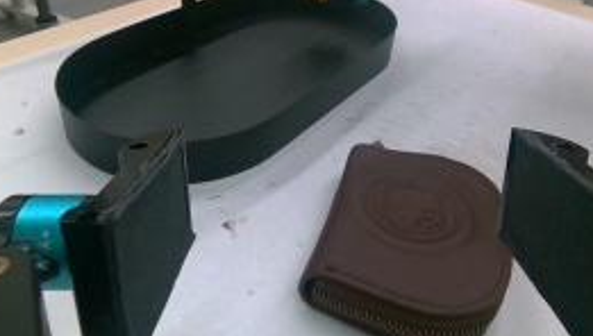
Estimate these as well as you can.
### Tell me which of pixel x=114, y=214 and pixel x=487, y=296 sits nearer to the lens.
pixel x=114, y=214

### Say the depth of pixel x=232, y=225. (in inches)
approximately 10.2 in

### Which sits in front relative to the camera, pixel x=232, y=32 or pixel x=469, y=103?
pixel x=469, y=103

### How far is it from pixel x=201, y=246 over to pixel x=487, y=296? (in inches)
approximately 5.3 in

### Would you say pixel x=201, y=246 is behind pixel x=135, y=296, depth-wise, from the camera's view? Yes or no?
yes

### If I drew a straight line from pixel x=135, y=296 to pixel x=232, y=32, how long would it be? (in inches)
approximately 15.1 in

